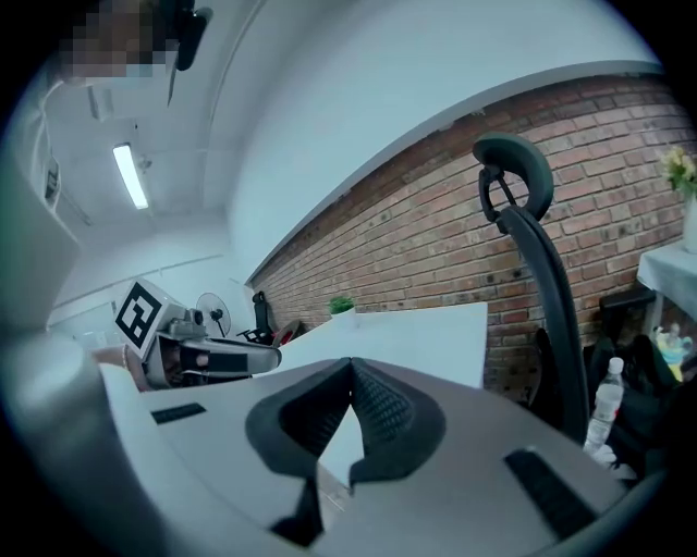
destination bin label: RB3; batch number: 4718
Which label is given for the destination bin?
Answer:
The destination bin label is RB3.
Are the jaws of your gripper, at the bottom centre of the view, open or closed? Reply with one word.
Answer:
Closed
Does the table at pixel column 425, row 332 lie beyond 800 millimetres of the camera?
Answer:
nope
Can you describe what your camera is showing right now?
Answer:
A fisheye view of a room with a brick wall, a white table with a small green plant, a black chair with a headrest, and another gripper bearing a black-and-white square marker on the left.
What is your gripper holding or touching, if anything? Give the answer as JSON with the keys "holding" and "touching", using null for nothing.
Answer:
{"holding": null, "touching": null}
